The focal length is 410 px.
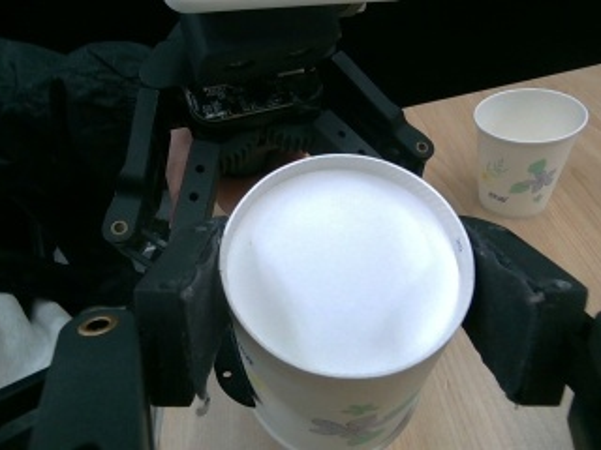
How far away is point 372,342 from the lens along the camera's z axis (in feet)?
0.25

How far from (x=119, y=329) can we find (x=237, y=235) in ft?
0.10

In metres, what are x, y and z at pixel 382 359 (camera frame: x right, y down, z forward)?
(0.015, 0.024, 0.074)

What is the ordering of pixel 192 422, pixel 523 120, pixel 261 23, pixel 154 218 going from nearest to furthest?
1. pixel 261 23
2. pixel 154 218
3. pixel 192 422
4. pixel 523 120

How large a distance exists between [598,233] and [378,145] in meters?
0.23

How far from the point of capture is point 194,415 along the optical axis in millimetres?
262

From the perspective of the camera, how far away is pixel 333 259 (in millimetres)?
83

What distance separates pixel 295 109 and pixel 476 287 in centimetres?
9.3

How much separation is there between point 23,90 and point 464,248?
0.28 m

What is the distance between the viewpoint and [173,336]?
68 millimetres

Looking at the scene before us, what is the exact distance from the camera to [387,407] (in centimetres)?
8.3

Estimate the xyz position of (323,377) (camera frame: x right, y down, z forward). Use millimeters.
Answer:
(4, 26, 70)

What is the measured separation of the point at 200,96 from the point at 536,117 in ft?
0.90

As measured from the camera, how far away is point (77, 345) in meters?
0.06

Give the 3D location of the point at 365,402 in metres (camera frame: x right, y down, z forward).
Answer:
(0.012, 0.034, 0.078)

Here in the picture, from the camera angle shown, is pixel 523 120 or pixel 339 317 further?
pixel 523 120

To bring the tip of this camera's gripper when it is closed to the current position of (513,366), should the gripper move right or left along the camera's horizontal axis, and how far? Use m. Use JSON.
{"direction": "right", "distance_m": 0.029}

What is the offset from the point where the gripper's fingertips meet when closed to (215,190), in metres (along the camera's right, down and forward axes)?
(-0.041, -0.021, 0.034)

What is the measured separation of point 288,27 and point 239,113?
0.114ft

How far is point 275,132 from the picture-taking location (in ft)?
0.51

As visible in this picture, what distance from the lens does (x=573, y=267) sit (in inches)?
10.93

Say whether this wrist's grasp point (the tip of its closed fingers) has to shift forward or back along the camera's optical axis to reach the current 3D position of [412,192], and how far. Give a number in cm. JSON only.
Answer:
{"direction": "back", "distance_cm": 2.0}

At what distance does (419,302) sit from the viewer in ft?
0.26

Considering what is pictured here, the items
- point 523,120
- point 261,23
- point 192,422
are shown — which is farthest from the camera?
point 523,120

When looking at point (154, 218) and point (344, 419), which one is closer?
point (344, 419)

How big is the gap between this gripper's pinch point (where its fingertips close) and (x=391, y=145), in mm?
67

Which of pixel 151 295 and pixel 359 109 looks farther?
pixel 359 109
